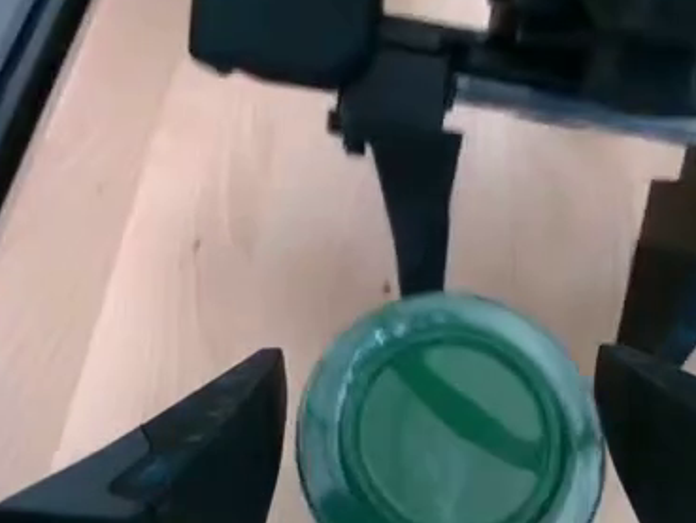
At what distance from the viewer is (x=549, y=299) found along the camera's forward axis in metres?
0.213

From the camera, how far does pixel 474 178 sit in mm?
239

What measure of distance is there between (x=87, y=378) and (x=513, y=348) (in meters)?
0.154

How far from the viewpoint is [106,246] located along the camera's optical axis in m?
0.225

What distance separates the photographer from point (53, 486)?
2.48 inches

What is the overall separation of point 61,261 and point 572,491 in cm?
19.2

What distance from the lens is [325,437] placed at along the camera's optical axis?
0.094 meters

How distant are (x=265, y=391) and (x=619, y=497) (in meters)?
0.142

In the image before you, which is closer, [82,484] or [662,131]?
[82,484]

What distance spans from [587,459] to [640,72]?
0.087 m

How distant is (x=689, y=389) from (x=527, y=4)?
0.088 metres

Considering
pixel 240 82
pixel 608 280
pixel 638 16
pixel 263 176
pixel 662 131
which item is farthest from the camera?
pixel 240 82

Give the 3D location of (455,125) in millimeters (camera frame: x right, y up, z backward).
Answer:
(44, 55, -252)

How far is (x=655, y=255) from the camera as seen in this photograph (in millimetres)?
171

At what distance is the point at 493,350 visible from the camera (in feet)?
0.315

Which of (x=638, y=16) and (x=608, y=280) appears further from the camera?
(x=608, y=280)

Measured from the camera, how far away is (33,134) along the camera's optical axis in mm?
255

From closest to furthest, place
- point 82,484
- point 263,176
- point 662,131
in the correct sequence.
point 82,484
point 662,131
point 263,176

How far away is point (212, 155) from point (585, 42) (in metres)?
0.153

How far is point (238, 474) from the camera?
0.263 ft

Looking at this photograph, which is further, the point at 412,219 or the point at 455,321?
the point at 412,219

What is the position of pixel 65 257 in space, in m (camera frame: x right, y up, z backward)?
(-0.100, 0.001, -0.223)

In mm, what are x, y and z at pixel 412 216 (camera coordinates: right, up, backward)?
(15, 11, -148)
